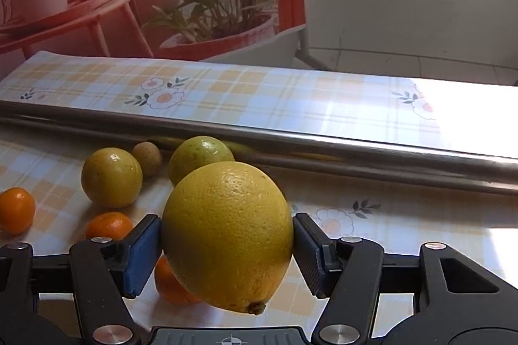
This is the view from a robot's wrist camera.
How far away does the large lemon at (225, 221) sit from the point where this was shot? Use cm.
Roughly 11.6 centimetres
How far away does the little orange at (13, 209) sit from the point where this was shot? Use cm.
Roughly 26.7 centimetres
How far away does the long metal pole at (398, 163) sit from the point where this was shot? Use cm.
Roughly 24.8 centimetres
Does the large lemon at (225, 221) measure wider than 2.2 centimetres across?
Yes
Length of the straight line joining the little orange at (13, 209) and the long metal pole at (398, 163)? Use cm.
Roughly 29.0 centimetres
